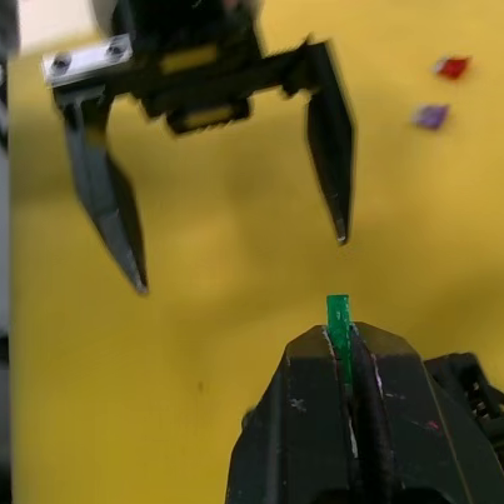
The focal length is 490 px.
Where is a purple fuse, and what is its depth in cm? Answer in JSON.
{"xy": [430, 115], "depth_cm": 29.4}
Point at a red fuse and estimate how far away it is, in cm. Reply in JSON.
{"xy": [450, 68], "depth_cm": 31.8}
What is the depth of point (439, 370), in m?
0.182
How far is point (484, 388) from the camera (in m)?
0.180
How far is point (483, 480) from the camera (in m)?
0.060
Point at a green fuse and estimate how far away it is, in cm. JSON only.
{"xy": [339, 322], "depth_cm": 9.1}
